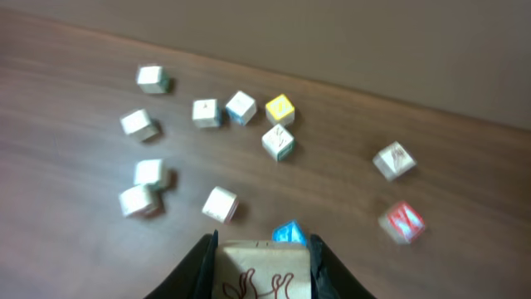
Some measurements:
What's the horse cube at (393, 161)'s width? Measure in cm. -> 3.8 cm
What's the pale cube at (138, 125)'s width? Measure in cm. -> 3.9 cm
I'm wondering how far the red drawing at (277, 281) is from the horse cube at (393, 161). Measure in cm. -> 29.4 cm
